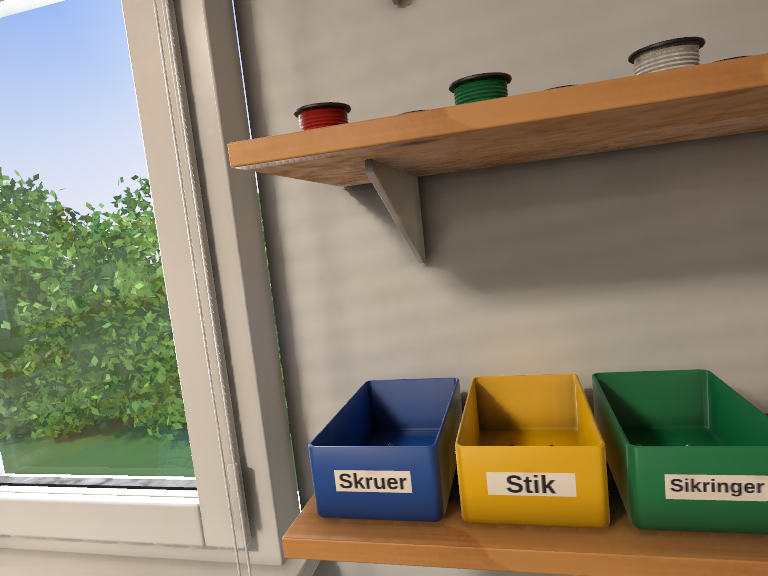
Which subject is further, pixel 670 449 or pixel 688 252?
pixel 688 252

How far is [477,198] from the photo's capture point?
64.7 centimetres

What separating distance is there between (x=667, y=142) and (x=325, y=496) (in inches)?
20.60

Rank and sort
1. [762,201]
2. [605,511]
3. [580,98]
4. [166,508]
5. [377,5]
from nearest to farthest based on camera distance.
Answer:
[580,98] < [605,511] < [762,201] < [377,5] < [166,508]

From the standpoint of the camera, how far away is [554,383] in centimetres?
60.2

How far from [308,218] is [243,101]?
0.585 feet

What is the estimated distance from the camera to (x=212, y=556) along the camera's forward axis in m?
0.726

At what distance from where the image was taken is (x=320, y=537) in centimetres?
44.8

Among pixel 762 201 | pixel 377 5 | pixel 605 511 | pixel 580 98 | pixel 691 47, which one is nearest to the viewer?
pixel 580 98

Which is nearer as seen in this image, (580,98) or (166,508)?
(580,98)

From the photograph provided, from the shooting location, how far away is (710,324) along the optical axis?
0.602 metres

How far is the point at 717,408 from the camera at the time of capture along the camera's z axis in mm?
536

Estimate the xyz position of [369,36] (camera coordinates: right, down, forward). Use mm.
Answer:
(-18, -317, 653)

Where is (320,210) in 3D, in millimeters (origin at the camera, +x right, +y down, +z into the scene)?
(-86, -105, 699)

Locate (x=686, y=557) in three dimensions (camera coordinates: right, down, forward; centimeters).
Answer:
(21.9, 19.5, 37.4)

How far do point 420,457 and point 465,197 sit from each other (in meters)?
0.339

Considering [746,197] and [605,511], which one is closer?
[605,511]

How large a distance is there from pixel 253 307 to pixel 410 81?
1.153ft

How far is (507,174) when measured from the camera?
2.082ft

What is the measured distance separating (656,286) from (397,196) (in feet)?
1.083

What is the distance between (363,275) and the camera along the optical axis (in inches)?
27.42

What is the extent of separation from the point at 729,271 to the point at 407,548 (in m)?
0.471

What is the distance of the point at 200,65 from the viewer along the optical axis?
633 millimetres
